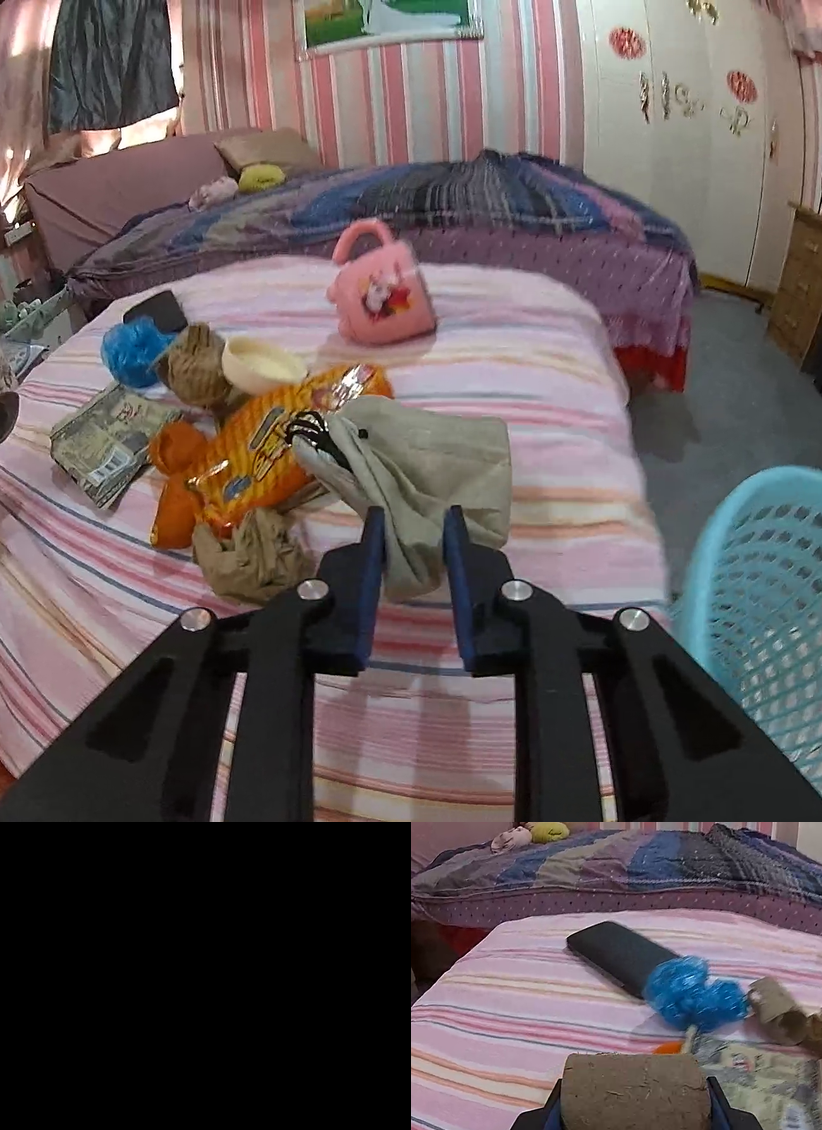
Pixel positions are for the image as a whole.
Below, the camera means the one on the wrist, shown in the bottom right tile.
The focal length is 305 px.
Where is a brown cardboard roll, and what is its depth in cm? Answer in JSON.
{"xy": [632, 1116], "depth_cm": 9.8}
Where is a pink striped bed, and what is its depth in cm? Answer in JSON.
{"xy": [478, 1042], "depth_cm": 25.0}
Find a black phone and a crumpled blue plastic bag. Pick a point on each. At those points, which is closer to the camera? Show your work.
Black phone: at (620, 958), depth ~ 34.3 cm
Crumpled blue plastic bag: at (695, 993), depth ~ 25.2 cm
Compare the depths: 25.2 < 34.3
Closer: crumpled blue plastic bag
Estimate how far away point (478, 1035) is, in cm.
25.7
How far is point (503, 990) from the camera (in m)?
0.316
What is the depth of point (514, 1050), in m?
0.246
